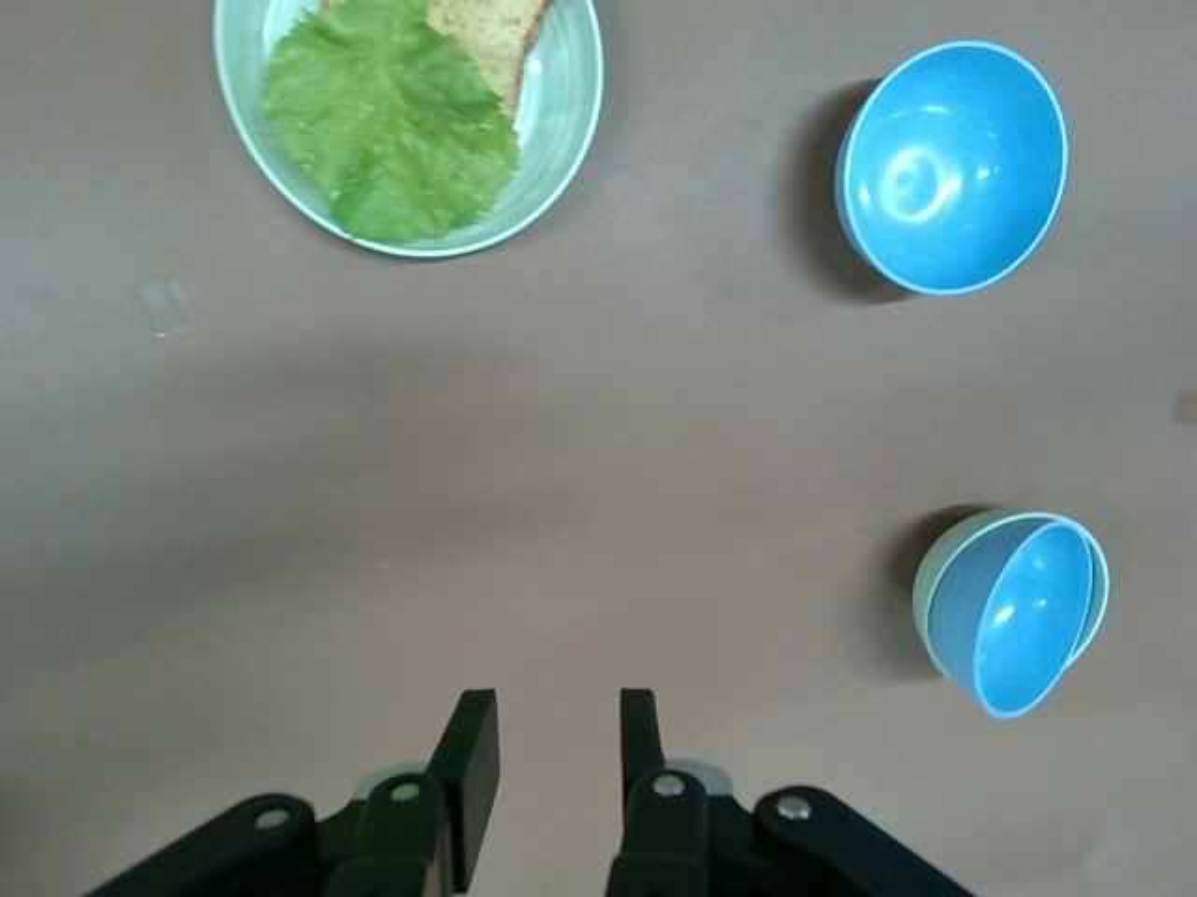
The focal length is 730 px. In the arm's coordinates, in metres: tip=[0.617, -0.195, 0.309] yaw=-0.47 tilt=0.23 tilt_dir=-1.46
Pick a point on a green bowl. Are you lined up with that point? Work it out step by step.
Green bowl: at (930, 580)
Where the gripper would land: (525, 420)
Gap right in the image ≈ 0.264 m
Gap up in the image ≈ -0.111 m
Image right, in the arm's axes = (cos(yaw), sin(yaw)) = (cos(-0.47), sin(-0.47)) = (0.892, -0.453)
Image up, in the arm's axes = (-sin(yaw), cos(yaw)) = (0.453, 0.892)
Move = gap right × image right + gap up × image up = 0.264 × (0.892, -0.453) + (-0.111) × (0.453, 0.892) = (0.185, -0.219) m
Target = tip + move = (0.617, -0.195) + (0.185, -0.219) = (0.802, -0.414) m
Length of the move = √(0.185² + (-0.219)²) = 0.287 m
Lined up (within 0.02 m)? 0.287 ≥ 0.02, so no
